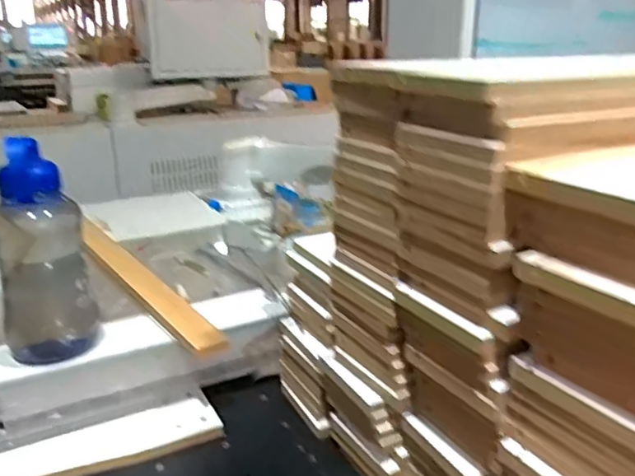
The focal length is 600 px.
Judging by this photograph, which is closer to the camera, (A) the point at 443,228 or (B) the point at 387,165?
(A) the point at 443,228

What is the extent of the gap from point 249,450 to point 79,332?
268 millimetres

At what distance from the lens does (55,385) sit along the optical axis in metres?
0.747

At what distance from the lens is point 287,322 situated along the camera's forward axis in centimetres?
83.4

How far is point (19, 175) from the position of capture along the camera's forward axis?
683 mm

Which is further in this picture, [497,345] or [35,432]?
[35,432]

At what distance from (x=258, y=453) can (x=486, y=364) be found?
0.362 metres

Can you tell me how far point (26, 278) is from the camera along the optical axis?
0.771 m

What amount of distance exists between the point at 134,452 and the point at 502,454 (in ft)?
1.537

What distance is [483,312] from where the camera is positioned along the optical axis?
0.488 metres

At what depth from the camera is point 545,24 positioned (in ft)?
3.450

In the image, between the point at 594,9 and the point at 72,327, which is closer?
the point at 72,327

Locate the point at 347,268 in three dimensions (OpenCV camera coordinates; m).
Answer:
(0.034, 0.033, 0.658)

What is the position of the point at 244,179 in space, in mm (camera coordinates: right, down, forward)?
(-167, -133, 1369)

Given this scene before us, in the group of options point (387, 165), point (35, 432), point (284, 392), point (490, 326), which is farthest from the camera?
point (284, 392)

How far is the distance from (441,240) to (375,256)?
0.364ft

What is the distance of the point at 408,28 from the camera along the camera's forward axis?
41.52 inches

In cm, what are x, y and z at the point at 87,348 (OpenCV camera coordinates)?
(-29.6, 14.3, 77.4)

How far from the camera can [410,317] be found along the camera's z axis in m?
0.572

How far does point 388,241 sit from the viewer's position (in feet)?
1.893

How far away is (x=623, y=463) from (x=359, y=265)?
0.315 m

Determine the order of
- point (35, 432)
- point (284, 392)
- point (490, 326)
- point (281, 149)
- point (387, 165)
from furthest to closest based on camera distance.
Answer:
1. point (281, 149)
2. point (284, 392)
3. point (35, 432)
4. point (387, 165)
5. point (490, 326)

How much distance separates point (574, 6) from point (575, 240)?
2.759 ft
